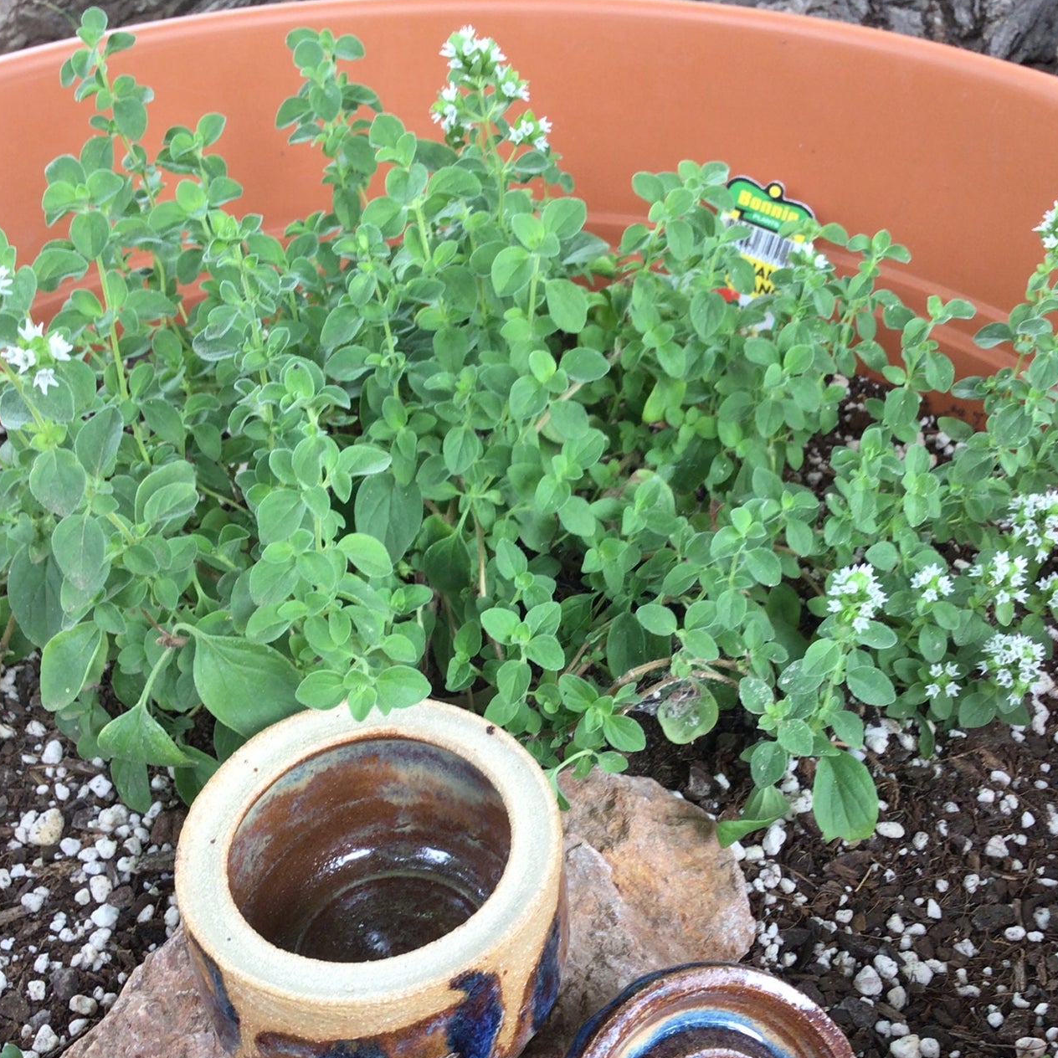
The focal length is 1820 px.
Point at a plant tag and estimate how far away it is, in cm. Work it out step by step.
Position in the image: (767, 226)
Edges: (751, 177), (772, 290)
Size in pixels = sqrt((772 - 751)^2 + (290 - 177)^2) = 115 px
True size: about 3.9 cm
Depth = focal length * true size / size in pixels = 1820 * 3.9 / 115 = 61.7 cm
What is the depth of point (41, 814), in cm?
55.2
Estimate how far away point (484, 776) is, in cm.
45.9
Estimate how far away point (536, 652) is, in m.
0.473
